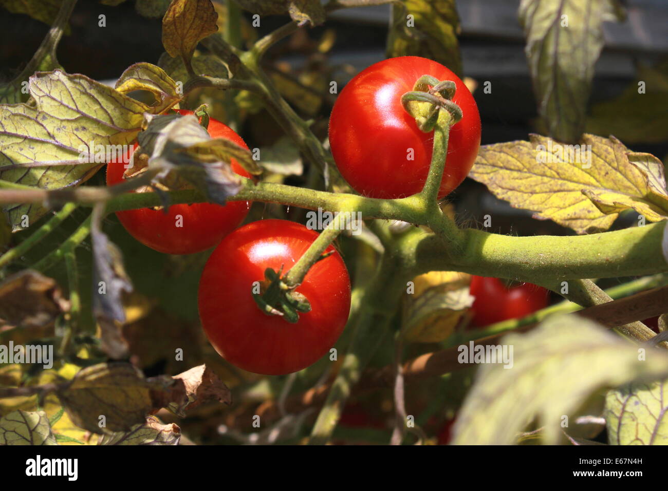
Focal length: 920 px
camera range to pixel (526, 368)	17 centimeters
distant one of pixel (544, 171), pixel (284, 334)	Pixel (544, 171)
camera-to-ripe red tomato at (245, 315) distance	22 centimeters
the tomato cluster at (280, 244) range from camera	23 centimeters
